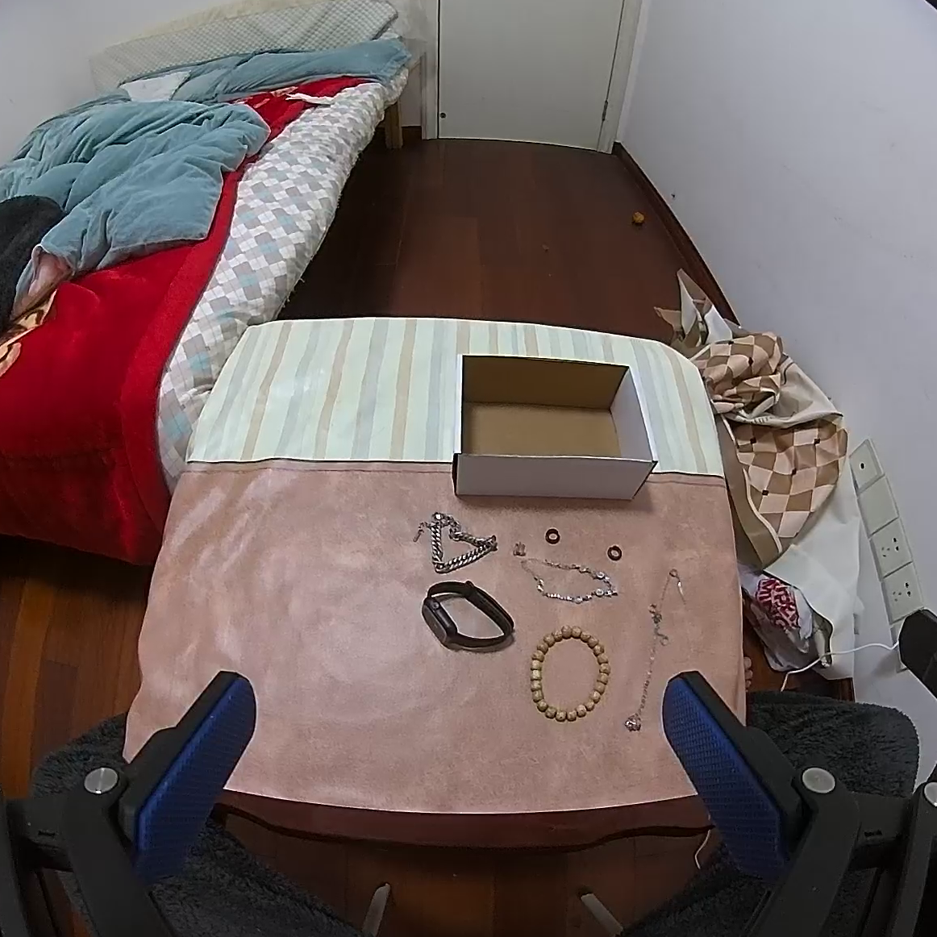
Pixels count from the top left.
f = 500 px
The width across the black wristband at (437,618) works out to 7.3 cm.
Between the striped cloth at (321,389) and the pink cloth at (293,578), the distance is 22.0 cm.
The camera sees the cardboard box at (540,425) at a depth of 50.1 cm.
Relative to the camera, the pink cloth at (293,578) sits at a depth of 42.3 cm.
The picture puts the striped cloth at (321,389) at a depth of 51.7 cm.
